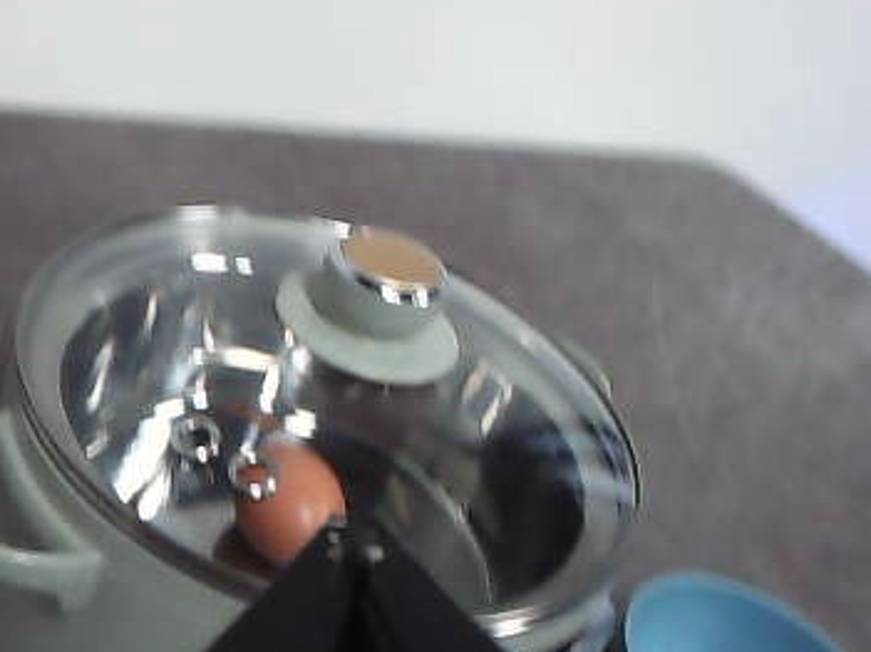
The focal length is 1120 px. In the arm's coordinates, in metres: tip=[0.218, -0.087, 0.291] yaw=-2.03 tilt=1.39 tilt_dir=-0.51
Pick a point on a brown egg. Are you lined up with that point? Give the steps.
Brown egg: pixel (289, 502)
Spot straight below the gripper: below the picture
Offset right in the picture ≈ 0.034 m
Offset up in the picture ≈ 0.249 m
Picture right, in the arm's axes = (cos(yaw), sin(yaw)) = (cos(-2.03), sin(-2.03)) = (-0.443, -0.896)
Picture up, in the arm's axes = (-sin(yaw), cos(yaw)) = (0.896, -0.443)
Move = offset right × picture right + offset up × picture up = 0.034 × (-0.443, -0.896) + 0.249 × (0.896, -0.443) = (0.208, -0.141) m
Target = tip + move = (0.218, -0.087) + (0.208, -0.141) = (0.426, -0.228) m
Distance to move = √(0.208² + (-0.141)²) = 0.251 m
Lined up (within 0.02 m)? 0.251 ≥ 0.02, so no
